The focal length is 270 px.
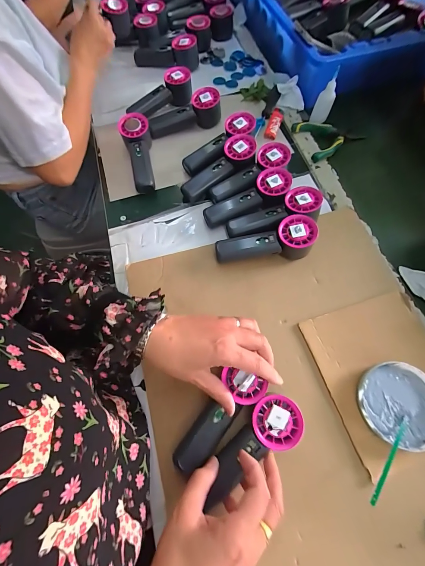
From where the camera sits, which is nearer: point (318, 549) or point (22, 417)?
point (22, 417)

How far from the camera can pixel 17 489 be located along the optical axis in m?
0.152

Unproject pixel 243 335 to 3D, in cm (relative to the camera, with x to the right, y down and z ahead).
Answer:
(3.6, 6.0, 31.4)

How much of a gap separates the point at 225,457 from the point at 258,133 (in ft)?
1.874

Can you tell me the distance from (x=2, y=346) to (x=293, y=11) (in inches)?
34.74

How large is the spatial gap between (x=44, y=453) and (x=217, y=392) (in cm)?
18.1

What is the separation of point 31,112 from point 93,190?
26.8cm

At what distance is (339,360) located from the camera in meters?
0.387

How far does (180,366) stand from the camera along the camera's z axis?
291 millimetres

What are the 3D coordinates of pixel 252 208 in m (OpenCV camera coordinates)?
(0.068, -0.128, 0.451)

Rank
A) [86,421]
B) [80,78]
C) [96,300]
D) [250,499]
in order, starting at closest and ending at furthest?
[86,421], [250,499], [96,300], [80,78]

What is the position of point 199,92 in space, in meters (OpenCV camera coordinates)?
(-0.027, -0.386, 0.525)

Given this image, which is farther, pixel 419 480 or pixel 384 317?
pixel 384 317

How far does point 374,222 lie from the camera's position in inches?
32.49

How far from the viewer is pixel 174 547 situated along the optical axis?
0.240 meters

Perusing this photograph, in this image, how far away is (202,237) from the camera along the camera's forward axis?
47.0cm

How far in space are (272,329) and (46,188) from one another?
0.583m

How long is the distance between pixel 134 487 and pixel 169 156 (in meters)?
0.543

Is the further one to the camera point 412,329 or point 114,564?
point 412,329

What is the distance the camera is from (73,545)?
17.3cm

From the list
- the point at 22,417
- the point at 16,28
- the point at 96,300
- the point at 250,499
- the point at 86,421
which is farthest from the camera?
the point at 16,28

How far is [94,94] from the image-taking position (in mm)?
585

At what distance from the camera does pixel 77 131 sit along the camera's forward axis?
655 mm
